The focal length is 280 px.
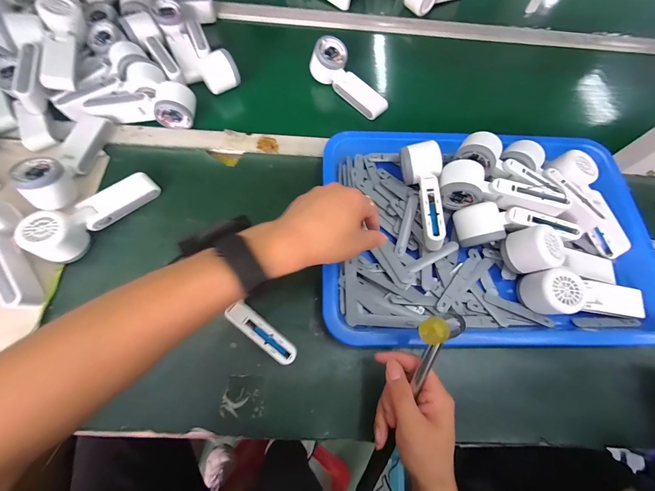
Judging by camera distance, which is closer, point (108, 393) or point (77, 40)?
point (108, 393)

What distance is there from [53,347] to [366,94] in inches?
21.18

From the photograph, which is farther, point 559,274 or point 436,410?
point 559,274

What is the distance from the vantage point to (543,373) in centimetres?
35.7

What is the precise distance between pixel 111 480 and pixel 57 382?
0.448 meters

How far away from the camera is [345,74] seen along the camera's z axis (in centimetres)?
52.2

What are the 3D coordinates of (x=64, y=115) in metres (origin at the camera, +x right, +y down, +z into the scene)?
(-0.434, -0.215, 0.464)

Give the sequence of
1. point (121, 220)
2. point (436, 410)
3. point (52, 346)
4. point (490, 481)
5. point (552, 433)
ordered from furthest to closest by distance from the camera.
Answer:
point (490, 481)
point (121, 220)
point (552, 433)
point (436, 410)
point (52, 346)

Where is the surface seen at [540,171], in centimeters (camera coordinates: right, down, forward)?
(32.6, -11.2, 42.8)

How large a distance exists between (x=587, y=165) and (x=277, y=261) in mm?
488

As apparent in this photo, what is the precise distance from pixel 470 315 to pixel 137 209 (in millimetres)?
509

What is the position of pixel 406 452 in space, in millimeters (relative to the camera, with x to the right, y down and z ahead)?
(76, 198, 269)

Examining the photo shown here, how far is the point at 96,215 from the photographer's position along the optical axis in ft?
1.277

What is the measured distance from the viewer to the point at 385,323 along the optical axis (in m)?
0.370

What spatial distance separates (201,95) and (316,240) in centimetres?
45.3

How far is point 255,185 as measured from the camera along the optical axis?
1.547ft

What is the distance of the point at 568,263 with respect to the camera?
38.8 centimetres

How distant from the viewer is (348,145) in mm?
457

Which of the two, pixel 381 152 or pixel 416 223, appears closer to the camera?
pixel 416 223

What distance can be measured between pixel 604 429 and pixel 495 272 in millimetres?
220

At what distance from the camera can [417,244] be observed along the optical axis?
0.415 meters

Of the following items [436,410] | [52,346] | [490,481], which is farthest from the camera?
[490,481]

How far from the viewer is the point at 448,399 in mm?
288
